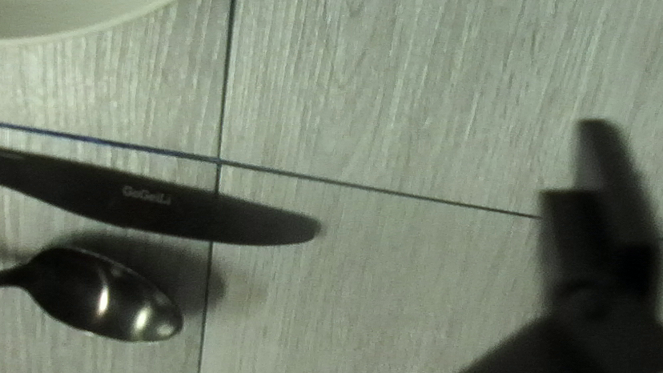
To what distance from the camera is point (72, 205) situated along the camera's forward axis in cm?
34.3

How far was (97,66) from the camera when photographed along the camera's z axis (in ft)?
1.043

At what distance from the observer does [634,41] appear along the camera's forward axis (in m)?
0.291

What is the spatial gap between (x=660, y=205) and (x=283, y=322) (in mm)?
161

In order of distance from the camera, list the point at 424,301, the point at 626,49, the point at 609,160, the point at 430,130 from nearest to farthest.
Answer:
the point at 609,160 → the point at 626,49 → the point at 430,130 → the point at 424,301

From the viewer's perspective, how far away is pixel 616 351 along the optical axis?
0.331 ft

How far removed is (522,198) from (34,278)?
0.627 feet

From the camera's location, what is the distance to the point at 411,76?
12.08 inches

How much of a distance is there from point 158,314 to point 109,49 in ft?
0.347

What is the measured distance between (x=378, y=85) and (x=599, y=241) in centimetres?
19.2

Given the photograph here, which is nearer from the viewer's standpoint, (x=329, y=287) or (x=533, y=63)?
(x=533, y=63)

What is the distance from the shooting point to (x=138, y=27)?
0.309 metres

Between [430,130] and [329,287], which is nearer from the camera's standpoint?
[430,130]

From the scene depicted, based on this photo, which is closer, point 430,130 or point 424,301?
point 430,130

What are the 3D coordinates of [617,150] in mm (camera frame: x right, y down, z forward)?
(46, -6, 133)

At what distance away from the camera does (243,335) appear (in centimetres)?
37.2

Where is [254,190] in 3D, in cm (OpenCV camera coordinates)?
(-2.8, 0.2, 33.7)

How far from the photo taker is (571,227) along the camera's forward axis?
0.131 metres

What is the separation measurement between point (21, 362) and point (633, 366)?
0.338 metres

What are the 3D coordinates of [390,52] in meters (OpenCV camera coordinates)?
(0.021, -0.047, 0.303)

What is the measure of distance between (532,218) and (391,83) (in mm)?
79

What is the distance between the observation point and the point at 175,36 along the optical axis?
30.9cm

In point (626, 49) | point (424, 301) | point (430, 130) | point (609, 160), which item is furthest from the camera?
point (424, 301)
